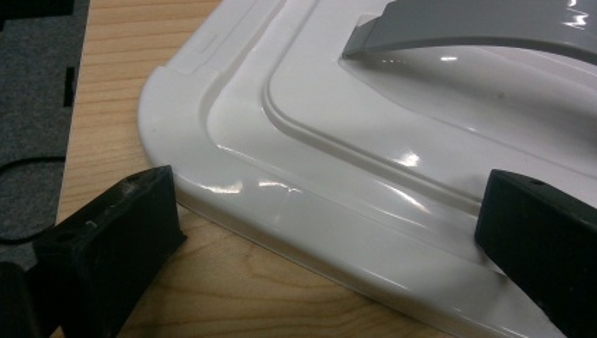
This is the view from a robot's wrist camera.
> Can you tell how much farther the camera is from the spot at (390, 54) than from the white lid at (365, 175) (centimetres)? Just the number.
2.2
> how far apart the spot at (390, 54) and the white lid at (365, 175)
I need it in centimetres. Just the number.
5.8
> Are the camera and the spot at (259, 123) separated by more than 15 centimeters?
No
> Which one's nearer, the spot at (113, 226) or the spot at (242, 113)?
spot at (113, 226)
